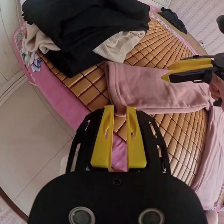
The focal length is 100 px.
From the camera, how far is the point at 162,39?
0.35m

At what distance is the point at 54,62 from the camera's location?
163 mm

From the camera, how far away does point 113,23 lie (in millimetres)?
106

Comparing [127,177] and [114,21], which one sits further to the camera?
[114,21]

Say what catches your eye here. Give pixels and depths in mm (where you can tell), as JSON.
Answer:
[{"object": "sleeve", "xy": [147, 90]}, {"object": "mat", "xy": [157, 50], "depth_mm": 284}, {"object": "pink sheet", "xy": [57, 93]}]

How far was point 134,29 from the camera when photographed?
171 mm

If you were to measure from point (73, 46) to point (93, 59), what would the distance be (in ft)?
0.23

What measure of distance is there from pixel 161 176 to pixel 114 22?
0.18 metres

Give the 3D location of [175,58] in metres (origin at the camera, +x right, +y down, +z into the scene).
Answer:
(0.268, -0.227, 0.318)

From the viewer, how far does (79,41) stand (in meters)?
0.11

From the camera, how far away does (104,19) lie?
0.09 m

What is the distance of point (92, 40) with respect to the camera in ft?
0.40

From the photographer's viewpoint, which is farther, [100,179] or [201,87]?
[201,87]

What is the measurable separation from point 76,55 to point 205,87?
513 millimetres

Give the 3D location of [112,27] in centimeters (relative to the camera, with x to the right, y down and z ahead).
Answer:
(-0.3, -13.6, 12.1)

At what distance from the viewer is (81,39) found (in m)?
0.11

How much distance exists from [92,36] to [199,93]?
375mm

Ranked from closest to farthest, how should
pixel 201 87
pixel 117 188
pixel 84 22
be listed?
pixel 117 188 < pixel 84 22 < pixel 201 87
